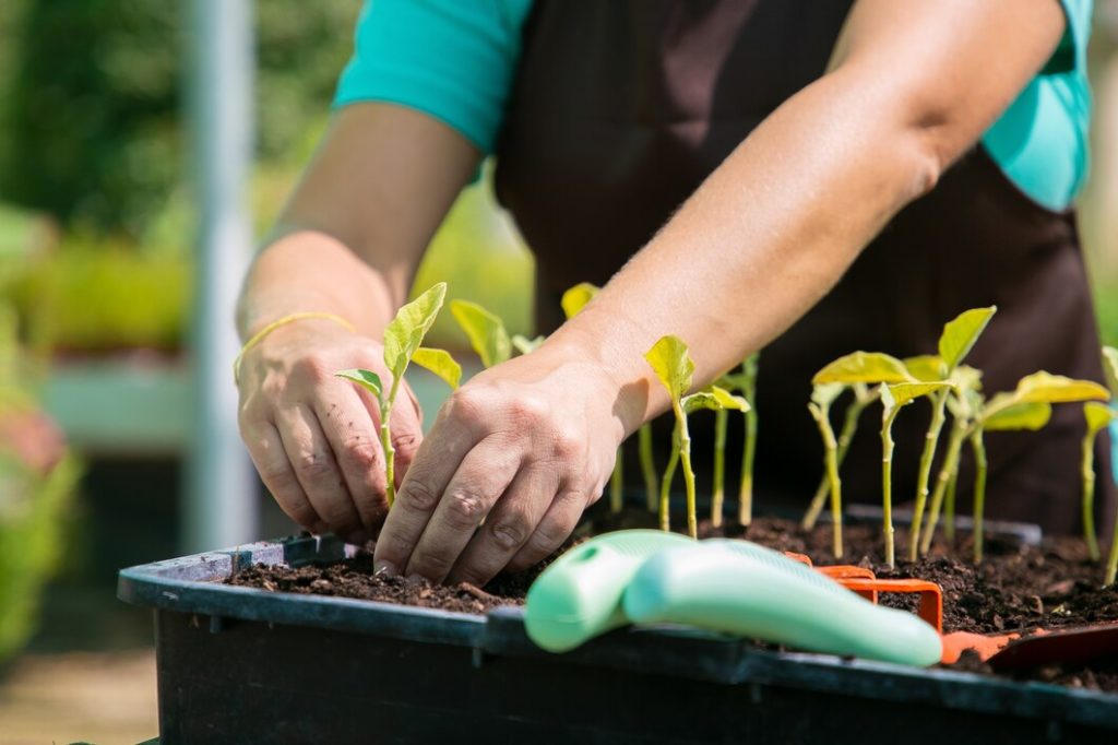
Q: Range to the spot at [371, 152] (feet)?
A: 5.3 ft.
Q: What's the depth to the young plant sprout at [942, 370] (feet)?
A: 4.3 ft.
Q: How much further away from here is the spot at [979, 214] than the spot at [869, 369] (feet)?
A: 0.9 ft.
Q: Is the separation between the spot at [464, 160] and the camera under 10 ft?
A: Yes.
